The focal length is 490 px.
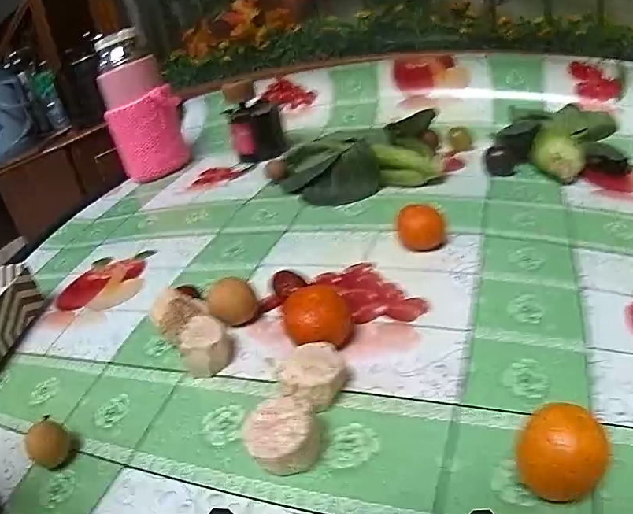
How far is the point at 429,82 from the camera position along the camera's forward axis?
1.799ft

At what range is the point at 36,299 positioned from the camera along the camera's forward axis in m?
0.332

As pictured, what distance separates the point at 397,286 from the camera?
0.265 metres

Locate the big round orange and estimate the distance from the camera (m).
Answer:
(561,452), 0.129 m

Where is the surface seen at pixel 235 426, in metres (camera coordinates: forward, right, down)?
(0.198, -0.036, 0.072)

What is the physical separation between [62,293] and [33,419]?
5.71 inches

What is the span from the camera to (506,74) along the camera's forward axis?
0.509m

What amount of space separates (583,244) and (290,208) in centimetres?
21.5

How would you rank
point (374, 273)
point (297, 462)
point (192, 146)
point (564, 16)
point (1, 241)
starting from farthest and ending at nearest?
point (1, 241), point (564, 16), point (192, 146), point (374, 273), point (297, 462)

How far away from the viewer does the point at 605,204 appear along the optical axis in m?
0.319

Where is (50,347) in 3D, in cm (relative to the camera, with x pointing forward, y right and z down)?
(29.1, -18.0, 5.0)

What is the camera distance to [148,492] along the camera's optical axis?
0.173 metres

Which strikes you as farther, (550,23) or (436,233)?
(550,23)

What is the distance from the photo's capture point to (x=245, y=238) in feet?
1.163

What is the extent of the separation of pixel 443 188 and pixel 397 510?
27.3 centimetres

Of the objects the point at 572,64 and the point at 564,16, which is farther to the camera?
the point at 564,16

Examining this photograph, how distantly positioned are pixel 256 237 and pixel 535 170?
0.788ft

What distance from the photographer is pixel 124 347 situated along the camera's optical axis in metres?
0.270
